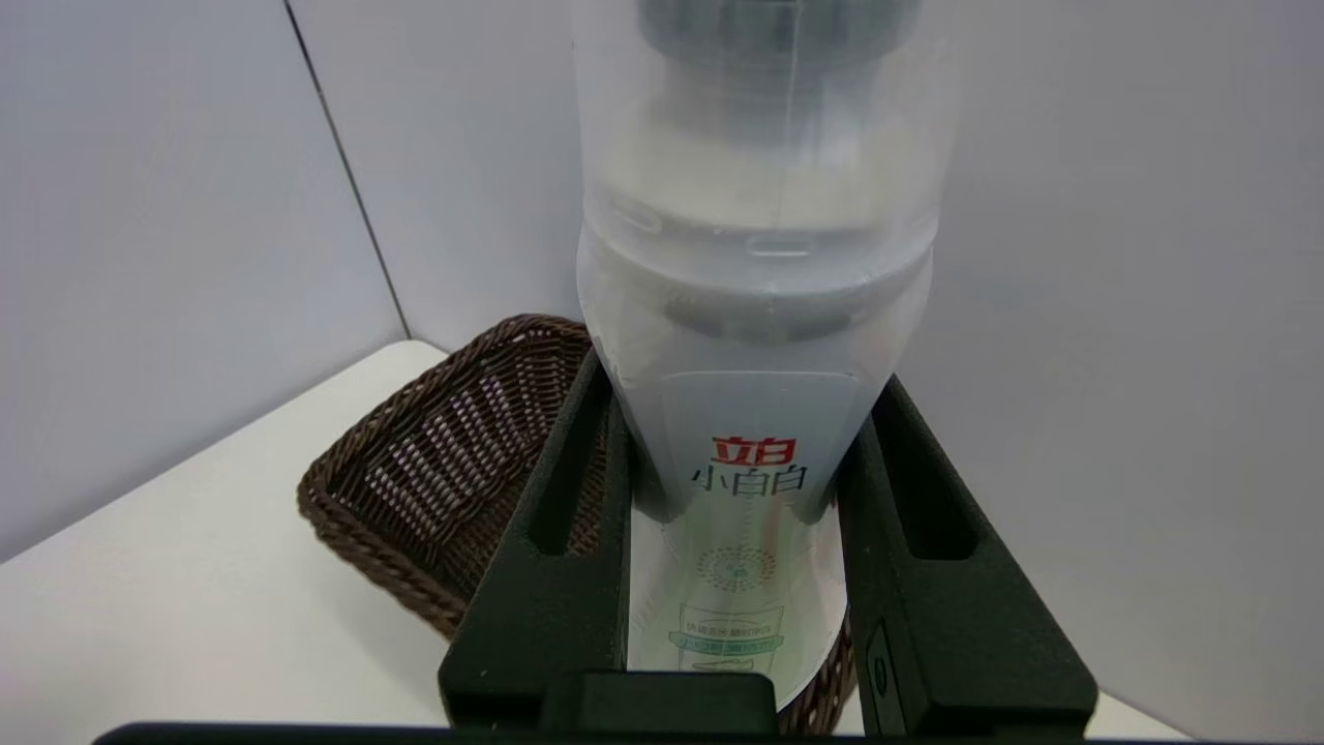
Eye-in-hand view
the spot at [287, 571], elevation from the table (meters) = 0.00
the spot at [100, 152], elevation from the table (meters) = 0.23
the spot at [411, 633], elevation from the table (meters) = 0.00
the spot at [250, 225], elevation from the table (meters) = 0.16
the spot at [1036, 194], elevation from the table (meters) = 0.25
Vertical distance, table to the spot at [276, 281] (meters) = 0.11
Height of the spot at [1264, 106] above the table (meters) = 0.29
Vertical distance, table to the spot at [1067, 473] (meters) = 0.13
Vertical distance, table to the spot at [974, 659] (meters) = 0.29
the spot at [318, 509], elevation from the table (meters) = 0.10
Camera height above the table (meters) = 0.35
